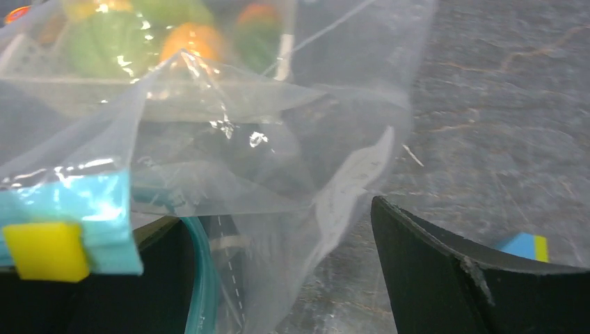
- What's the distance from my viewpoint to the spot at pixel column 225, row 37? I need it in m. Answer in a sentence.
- Relative to the camera, the spot at pixel column 225, row 37 sits at a depth of 0.371 m.
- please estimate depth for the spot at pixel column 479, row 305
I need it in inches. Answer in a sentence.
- In camera coordinates, the spot at pixel column 479, row 305 has a depth of 2.6 in.
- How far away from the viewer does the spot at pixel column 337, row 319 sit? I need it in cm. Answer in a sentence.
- Seen from the camera, the spot at pixel column 337, row 319 lies at a depth of 26.8 cm.
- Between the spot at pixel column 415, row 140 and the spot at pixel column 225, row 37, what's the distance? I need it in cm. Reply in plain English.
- Straight-line distance, the spot at pixel column 415, row 140 to the spot at pixel column 225, row 37: 25.9 cm.
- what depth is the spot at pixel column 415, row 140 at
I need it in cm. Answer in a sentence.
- Seen from the camera, the spot at pixel column 415, row 140 lies at a depth of 33.8 cm.
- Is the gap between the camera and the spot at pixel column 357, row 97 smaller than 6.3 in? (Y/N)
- N
